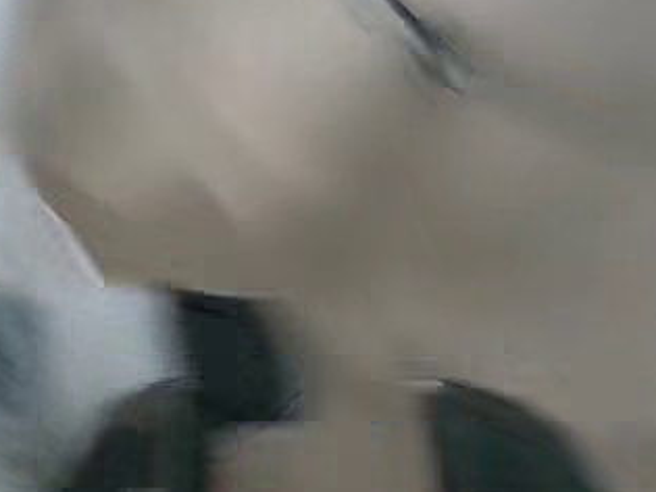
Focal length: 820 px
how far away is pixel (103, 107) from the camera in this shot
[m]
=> about 0.188 m
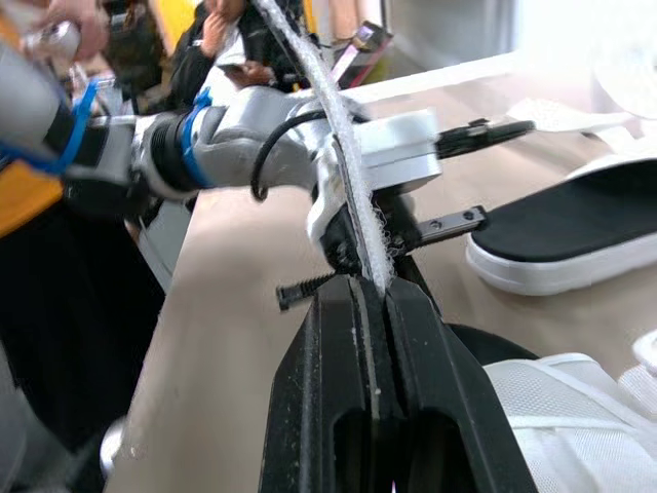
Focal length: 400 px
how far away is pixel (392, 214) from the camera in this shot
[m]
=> about 0.198 m
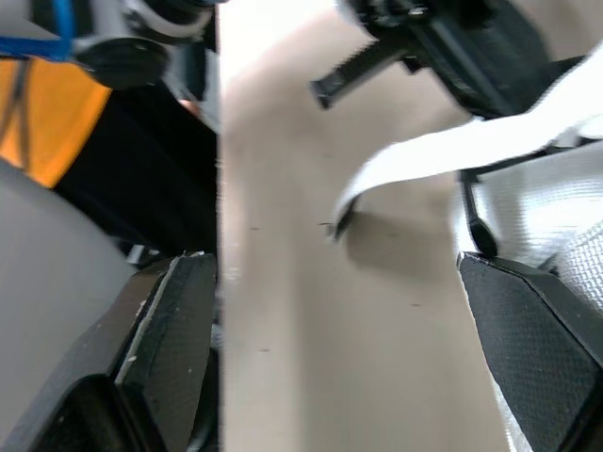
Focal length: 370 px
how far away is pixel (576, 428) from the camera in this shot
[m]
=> about 0.060 m
